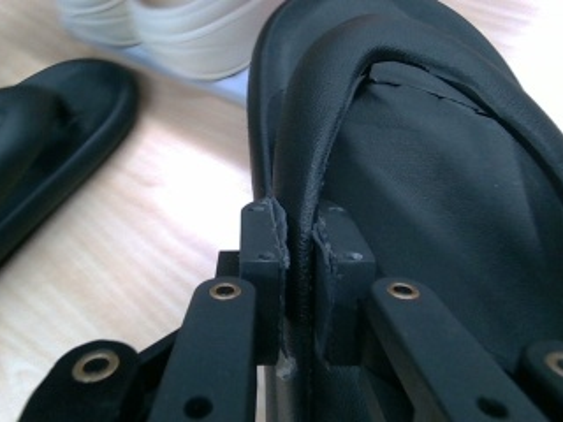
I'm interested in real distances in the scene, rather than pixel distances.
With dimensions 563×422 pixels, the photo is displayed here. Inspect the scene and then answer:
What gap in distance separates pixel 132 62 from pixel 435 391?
0.317 meters

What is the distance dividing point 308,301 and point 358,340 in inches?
0.57

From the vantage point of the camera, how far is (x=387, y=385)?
68 millimetres

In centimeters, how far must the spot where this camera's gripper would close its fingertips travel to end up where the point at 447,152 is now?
8.9

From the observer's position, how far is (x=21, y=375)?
7.91 inches

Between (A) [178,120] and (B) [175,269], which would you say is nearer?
(B) [175,269]

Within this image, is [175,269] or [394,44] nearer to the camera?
[394,44]

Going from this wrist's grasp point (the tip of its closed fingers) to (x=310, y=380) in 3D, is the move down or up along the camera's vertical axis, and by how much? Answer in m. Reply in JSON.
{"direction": "down", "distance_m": 0.035}

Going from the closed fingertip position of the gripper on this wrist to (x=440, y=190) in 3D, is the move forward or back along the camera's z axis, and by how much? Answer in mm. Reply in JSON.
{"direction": "forward", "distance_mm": 44}

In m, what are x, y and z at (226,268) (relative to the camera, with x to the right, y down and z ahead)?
(-0.013, 0.013, 0.087)

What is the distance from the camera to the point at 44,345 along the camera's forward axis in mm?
207

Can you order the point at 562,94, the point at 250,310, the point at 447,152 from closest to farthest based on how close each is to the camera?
the point at 250,310, the point at 447,152, the point at 562,94

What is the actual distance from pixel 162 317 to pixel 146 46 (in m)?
0.172

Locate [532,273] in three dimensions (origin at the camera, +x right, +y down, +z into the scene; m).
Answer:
(0.089, 0.022, 0.141)

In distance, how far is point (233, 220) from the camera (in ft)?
0.734

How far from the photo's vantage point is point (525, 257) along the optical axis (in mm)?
144

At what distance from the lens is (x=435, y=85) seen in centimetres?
16.8

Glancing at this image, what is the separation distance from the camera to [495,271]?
0.465 ft

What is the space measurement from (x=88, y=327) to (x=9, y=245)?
0.075m

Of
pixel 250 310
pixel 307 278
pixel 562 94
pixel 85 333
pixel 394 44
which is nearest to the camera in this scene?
pixel 250 310

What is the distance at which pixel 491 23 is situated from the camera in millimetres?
261

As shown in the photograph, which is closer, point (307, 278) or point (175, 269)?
point (307, 278)

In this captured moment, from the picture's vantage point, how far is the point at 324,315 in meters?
0.081

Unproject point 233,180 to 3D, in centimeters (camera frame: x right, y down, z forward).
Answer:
(-3.0, -1.9, 23.6)

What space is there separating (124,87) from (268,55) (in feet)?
0.457

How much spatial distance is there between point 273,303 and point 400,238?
0.083m

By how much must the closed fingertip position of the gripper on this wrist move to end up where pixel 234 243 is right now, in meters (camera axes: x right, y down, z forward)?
(-0.029, 0.012, 0.104)
